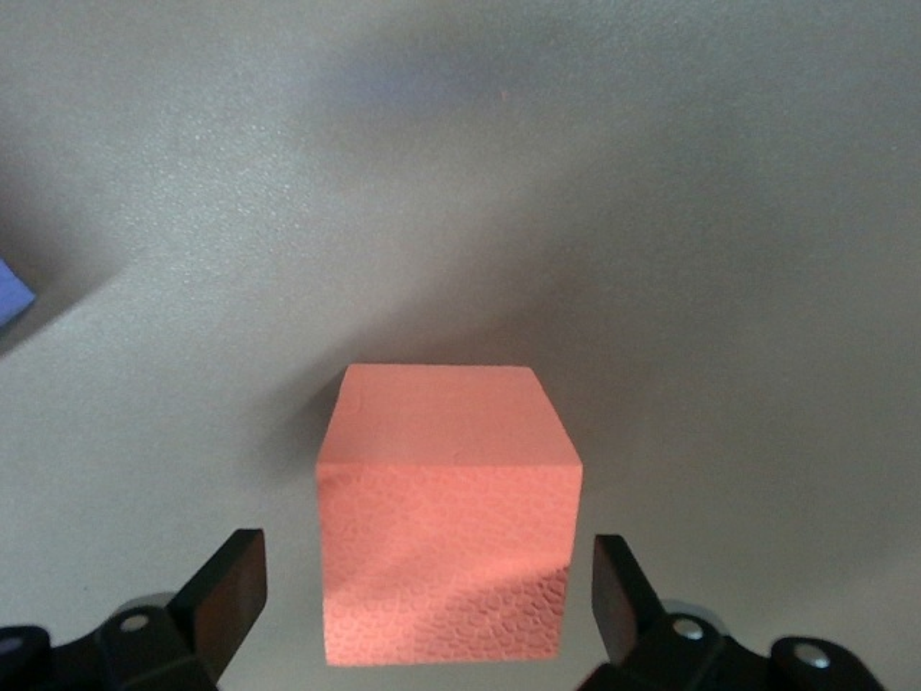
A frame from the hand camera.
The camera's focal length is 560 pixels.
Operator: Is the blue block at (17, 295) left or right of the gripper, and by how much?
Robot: Left by 12 cm.
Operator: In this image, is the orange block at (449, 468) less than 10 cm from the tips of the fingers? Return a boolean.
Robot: True
